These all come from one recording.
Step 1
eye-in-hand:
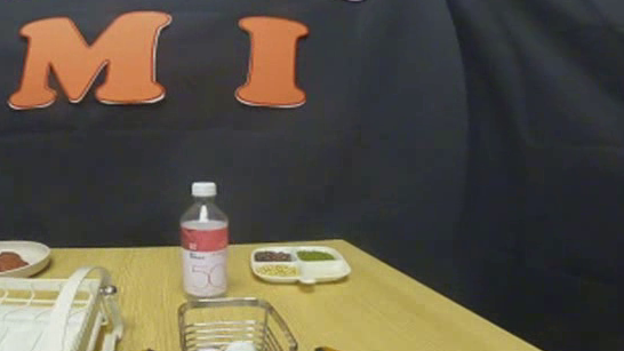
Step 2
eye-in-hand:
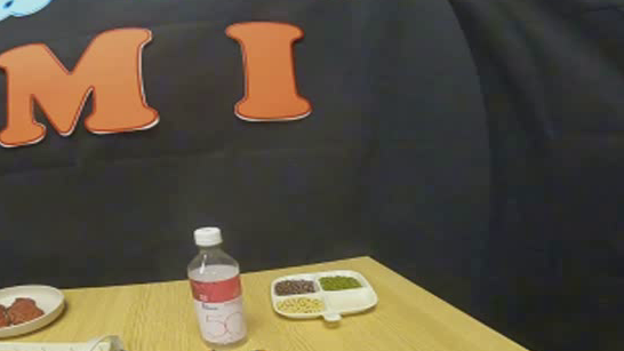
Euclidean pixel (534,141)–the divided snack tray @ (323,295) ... 0.615 metres
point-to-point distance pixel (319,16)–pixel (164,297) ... 0.707 metres
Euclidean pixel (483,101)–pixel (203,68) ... 0.654 metres
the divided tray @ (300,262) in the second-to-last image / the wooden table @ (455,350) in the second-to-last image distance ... 0.312 metres
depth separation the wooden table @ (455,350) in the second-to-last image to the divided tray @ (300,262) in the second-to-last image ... 0.246 metres
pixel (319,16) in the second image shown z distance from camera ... 0.738 metres
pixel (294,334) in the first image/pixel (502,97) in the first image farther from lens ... Pixel (502,97) in the first image
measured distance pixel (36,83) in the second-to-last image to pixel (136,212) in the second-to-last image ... 0.384 metres
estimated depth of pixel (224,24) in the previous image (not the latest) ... 0.729 metres
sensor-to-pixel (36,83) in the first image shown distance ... 0.594 metres
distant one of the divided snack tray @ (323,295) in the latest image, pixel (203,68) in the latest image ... Pixel (203,68) in the latest image
